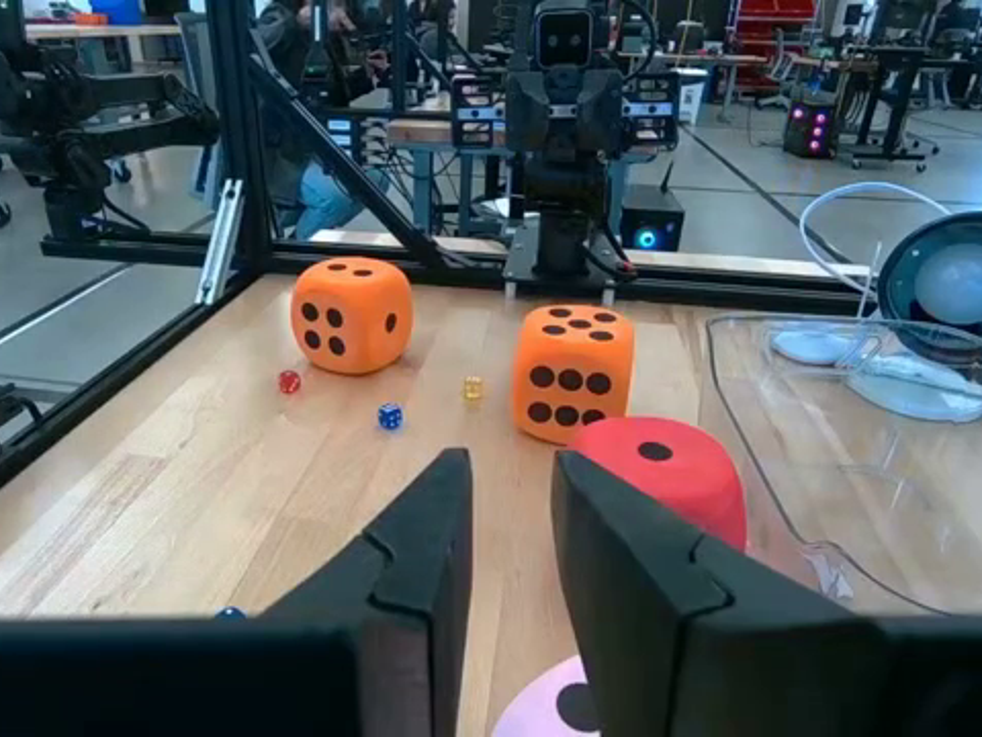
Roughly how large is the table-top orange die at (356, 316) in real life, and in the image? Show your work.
Physical size: about 10.2 cm
Opposite edges: (291, 316), (412, 316)
Size in the image = 412 - 291 = 121 px
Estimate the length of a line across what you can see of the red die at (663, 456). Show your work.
Physical size: about 8.0 cm
Opposite edges: (604, 419), (743, 506)
Size in the image = sqrt((743 - 604)^2 + (506 - 419)^2) = 164 px
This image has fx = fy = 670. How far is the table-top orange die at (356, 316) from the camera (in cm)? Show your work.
Distance = focal length * physical size / size in the image = 670 * 10.2 / 121 = 56.5 cm
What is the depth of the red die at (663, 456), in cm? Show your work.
Distance = focal length * physical size / size in the image = 670 * 8.0 / 164 = 32.7 cm
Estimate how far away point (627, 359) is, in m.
0.448
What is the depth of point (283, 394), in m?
0.536
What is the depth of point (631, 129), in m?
0.539
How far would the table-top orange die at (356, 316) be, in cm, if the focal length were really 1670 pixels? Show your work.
Distance = focal length * physical size / size in the image = 1670 * 10.2 / 121 = 140.8 cm
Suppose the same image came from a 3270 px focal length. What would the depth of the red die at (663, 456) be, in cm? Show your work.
Distance = focal length * physical size / size in the image = 3270 * 8.0 / 164 = 159.5 cm
